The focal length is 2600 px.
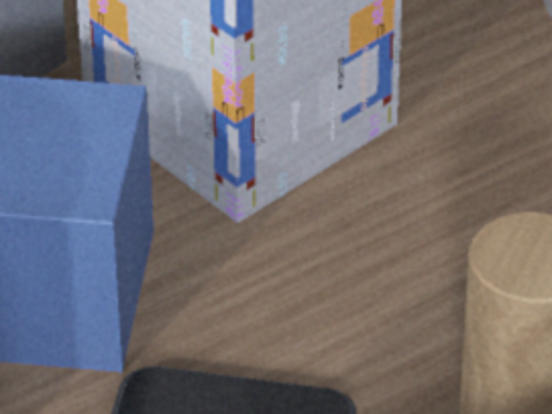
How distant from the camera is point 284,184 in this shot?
802mm

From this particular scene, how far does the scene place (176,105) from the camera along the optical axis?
79.0 cm

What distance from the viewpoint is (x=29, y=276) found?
728 millimetres

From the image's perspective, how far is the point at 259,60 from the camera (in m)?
0.760
